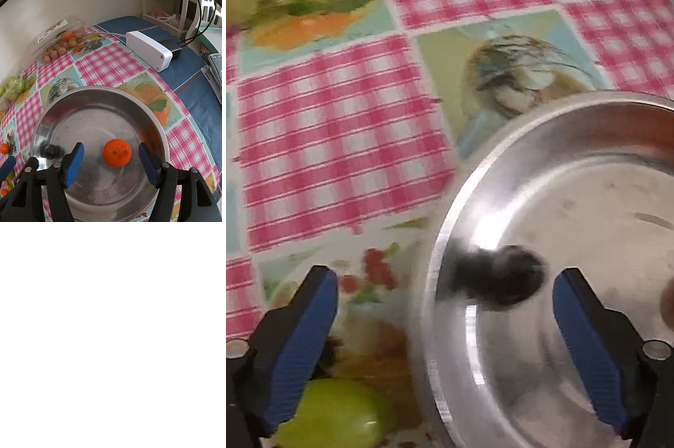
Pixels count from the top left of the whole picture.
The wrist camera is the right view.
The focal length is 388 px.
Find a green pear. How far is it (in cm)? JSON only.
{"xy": [334, 419], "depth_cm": 12.6}
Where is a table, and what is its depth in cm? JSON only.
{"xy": [334, 115], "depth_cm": 22.7}
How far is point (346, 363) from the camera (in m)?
0.165
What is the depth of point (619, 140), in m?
0.208
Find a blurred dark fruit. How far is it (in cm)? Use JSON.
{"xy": [501, 274], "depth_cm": 17.4}
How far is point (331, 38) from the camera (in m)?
0.253
